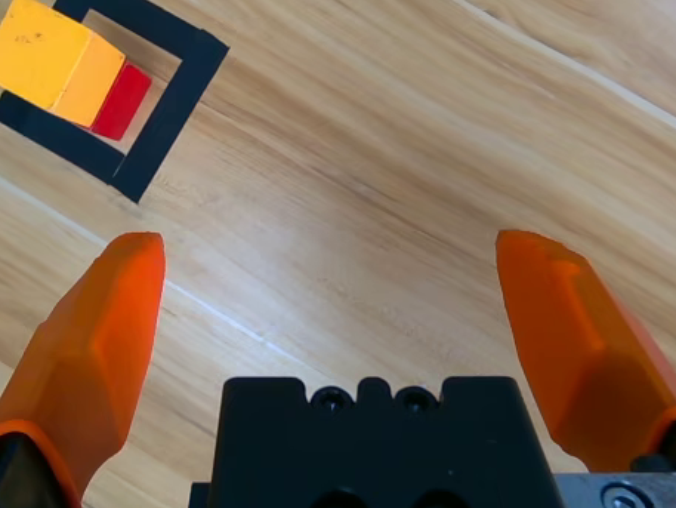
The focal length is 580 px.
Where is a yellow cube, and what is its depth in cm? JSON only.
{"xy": [46, 58], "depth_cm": 24.7}
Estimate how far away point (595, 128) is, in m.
0.314
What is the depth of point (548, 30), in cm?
31.6
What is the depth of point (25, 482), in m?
0.082
